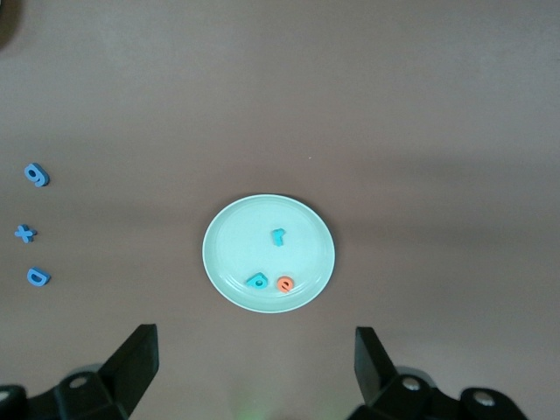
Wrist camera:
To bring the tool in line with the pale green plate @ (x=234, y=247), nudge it left.
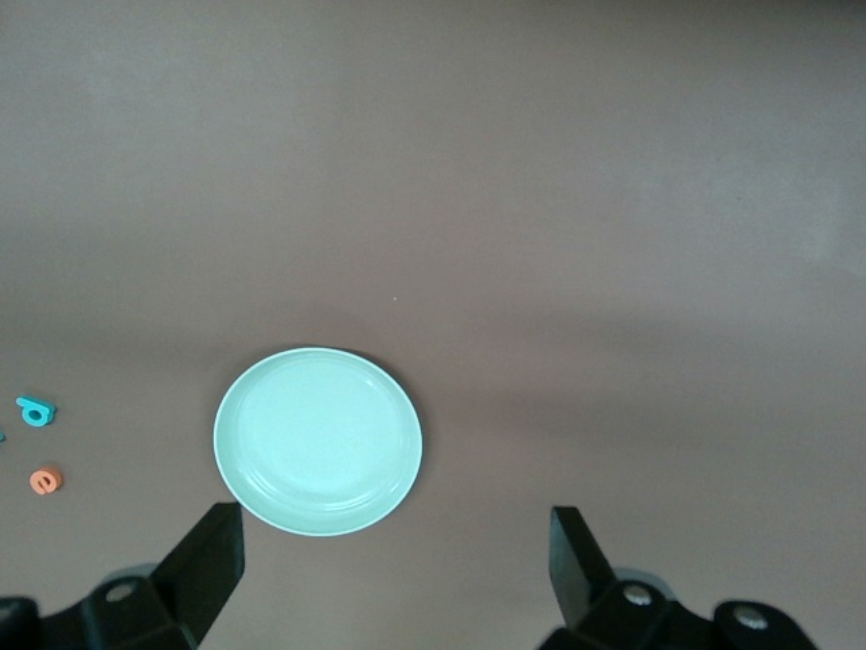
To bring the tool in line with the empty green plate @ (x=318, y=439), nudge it left.
